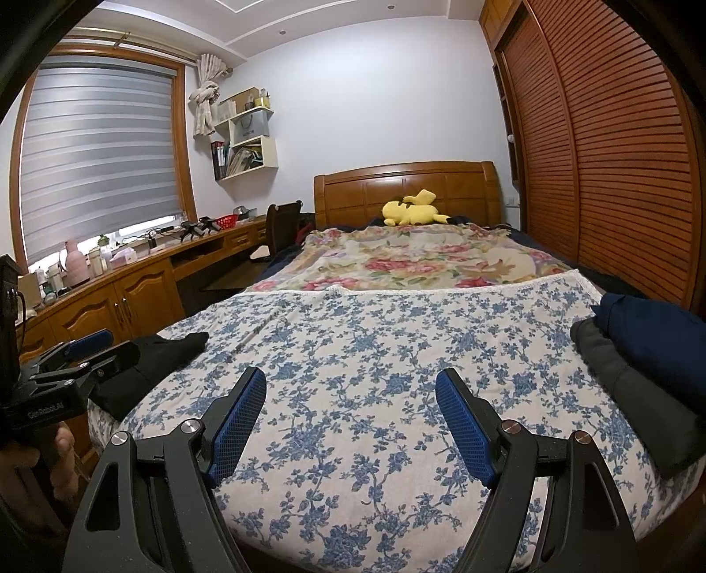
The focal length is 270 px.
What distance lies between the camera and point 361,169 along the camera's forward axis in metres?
2.057

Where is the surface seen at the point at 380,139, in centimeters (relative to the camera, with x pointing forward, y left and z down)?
(194.7, -23.5, -130.7)

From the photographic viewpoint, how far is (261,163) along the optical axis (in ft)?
7.003

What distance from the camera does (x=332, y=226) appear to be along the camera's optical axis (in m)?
2.120

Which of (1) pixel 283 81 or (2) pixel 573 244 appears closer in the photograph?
(2) pixel 573 244

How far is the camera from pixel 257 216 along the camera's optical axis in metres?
2.294

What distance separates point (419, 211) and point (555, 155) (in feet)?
3.400

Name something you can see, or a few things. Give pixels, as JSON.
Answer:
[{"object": "folded dark grey garment", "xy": [635, 396]}]

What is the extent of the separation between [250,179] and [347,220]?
1.052 metres

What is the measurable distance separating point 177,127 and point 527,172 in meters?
2.582

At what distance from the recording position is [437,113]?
175.8 centimetres

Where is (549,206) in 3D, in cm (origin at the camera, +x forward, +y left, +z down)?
(119.0, -112.6, -52.7)

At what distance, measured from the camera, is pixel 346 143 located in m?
2.018

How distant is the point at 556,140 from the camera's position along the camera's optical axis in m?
0.922

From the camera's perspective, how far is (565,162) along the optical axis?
90.0 cm

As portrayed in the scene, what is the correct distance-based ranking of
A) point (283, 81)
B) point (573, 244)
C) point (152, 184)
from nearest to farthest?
point (573, 244)
point (152, 184)
point (283, 81)

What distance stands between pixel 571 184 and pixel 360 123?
1.677 meters
